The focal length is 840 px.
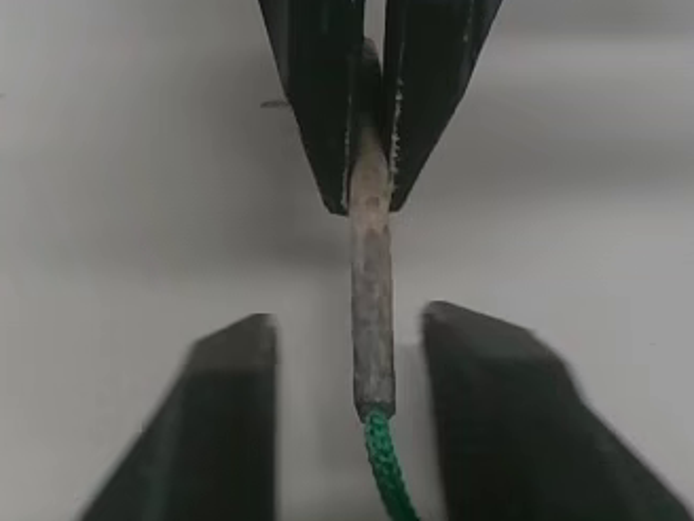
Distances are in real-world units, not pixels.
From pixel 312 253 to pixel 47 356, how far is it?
3.8 cm

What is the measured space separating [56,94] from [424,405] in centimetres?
7.6

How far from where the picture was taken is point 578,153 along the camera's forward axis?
0.409ft

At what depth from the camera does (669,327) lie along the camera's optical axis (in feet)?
0.37

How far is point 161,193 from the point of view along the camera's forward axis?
0.12 metres

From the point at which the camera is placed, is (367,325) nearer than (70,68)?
Yes

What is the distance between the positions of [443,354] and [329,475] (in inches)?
0.98

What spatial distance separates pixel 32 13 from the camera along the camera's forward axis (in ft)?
0.46

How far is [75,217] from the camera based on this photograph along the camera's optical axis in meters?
0.12

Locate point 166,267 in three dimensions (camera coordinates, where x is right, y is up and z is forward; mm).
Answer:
(-25, -1, 115)

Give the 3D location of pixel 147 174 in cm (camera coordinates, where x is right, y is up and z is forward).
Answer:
(-3.0, 1.3, 12.3)

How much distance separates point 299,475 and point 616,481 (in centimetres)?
4.2

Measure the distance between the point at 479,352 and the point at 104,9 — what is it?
94 mm

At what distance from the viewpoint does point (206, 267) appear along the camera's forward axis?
0.12m

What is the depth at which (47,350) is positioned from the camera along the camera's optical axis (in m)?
0.11

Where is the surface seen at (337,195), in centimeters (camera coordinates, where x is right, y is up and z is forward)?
(-0.1, 0.8, 10.2)

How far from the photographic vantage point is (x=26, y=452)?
103 millimetres

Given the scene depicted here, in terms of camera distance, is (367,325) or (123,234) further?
(123,234)

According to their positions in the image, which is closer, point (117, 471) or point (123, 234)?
point (117, 471)

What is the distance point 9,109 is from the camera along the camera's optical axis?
13.0cm

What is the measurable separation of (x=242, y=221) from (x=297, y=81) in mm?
30
